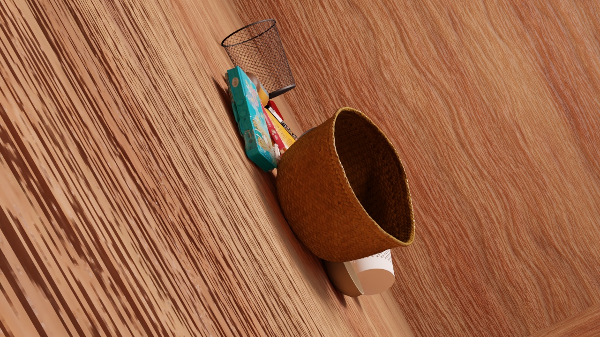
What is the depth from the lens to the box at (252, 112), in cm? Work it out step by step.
Opposite edges: (235, 66), (266, 171)
True size parallel to the image plane ≈ 23.3 cm
Apparent size = sqrt((266 - 235)^2 + (171 - 66)^2) = 109 px
Focal length ≈ 430 px
Distance = focal length * true size / apparent size = 430 * 23.3 / 109 = 91.9 cm
